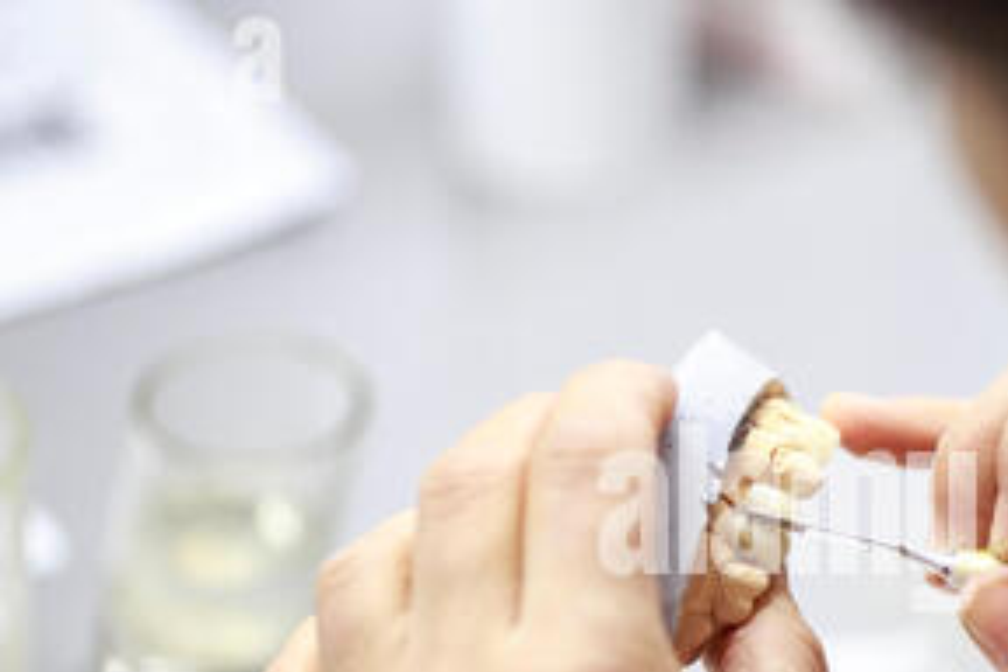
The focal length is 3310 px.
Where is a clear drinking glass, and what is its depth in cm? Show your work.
Pixel: (229, 498)
Edge pixels: (169, 659), (288, 337)
Span in pixels = √((288 - 169)² + (659 - 337)²) = 343 px
True span ≈ 8.0 cm
Depth = focal length × true span / span in pixels = 3310 × 8.0 / 343 = 77.2 cm
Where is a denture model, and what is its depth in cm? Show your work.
Pixel: (733, 488)
Edge pixels: (694, 659), (750, 358)
Span in pixels = √((750 - 694)² + (659 - 358)²) = 306 px
True span ≈ 5.7 cm
Depth = focal length × true span / span in pixels = 3310 × 5.7 / 306 = 61.7 cm
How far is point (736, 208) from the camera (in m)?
0.953
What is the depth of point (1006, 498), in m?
0.657
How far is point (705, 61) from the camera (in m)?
1.006
